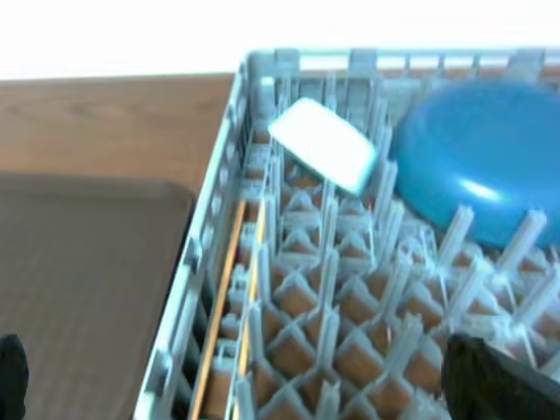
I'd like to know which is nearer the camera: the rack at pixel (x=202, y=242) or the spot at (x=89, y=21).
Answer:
the rack at pixel (x=202, y=242)
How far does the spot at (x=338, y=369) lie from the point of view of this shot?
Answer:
35.7 cm
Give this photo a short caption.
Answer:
Grey dish rack holding several items
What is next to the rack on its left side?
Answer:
A dark, flat tray is to the left of the rack.
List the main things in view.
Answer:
Pronged rack, blue rounded object, white block, two thin sticks, dark tray, wooden surface
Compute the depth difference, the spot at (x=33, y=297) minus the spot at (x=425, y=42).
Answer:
-25.7 cm
